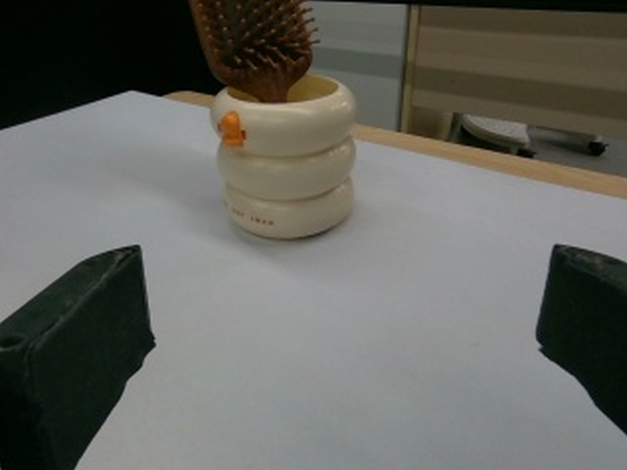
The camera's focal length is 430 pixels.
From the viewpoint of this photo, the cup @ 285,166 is 28cm away.
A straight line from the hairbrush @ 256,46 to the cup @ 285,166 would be 9cm long.
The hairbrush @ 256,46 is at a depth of 29cm.
